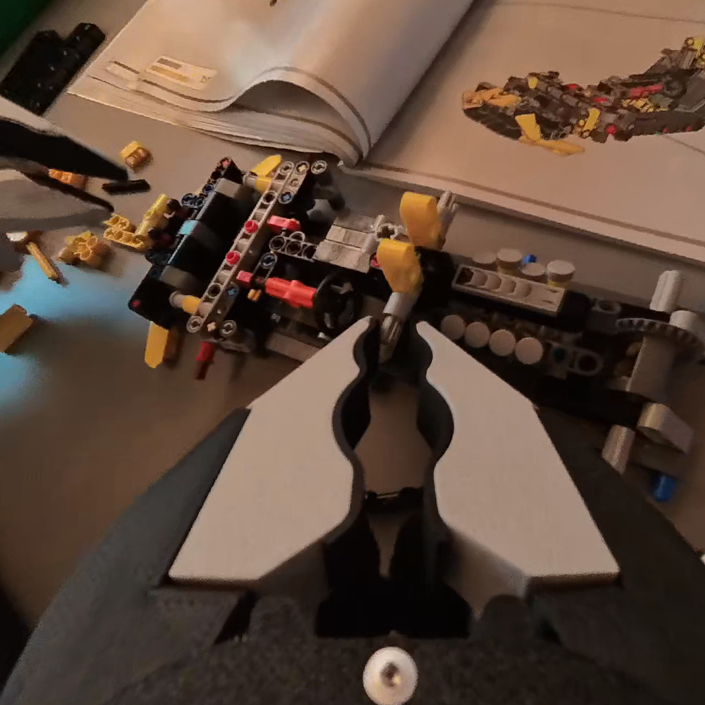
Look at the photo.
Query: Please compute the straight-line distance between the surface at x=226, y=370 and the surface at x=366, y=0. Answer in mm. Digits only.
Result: 176
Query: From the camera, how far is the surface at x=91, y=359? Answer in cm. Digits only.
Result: 24.2
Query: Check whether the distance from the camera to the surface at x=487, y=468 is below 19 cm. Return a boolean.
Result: true
